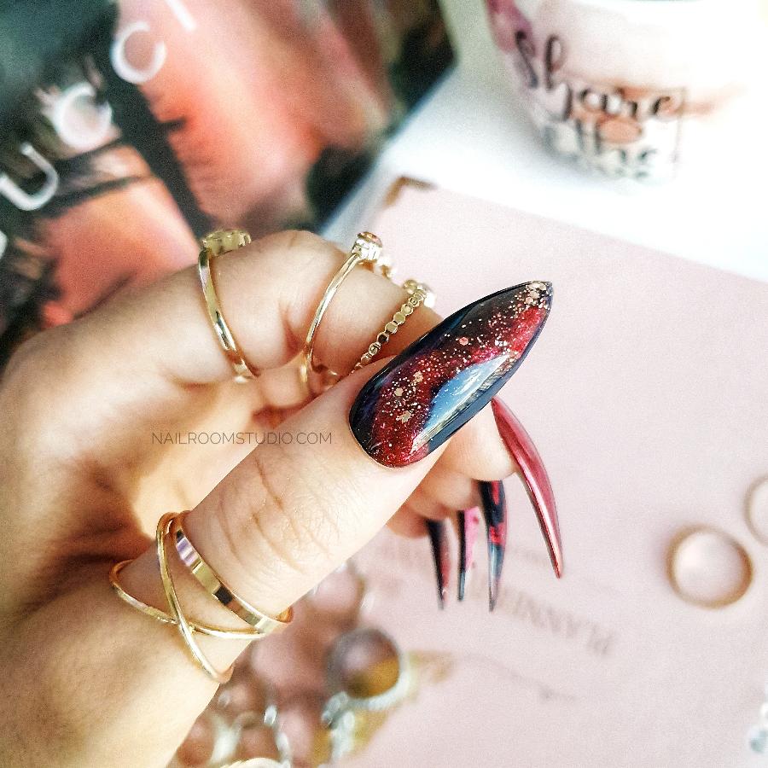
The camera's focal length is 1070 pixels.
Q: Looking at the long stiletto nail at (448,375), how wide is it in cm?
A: Somewhere near 1.2 cm.
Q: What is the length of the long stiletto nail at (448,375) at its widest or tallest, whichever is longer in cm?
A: Roughly 3.3 cm at its longest.
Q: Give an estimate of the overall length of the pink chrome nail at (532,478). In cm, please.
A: I'd say 2.9 cm.
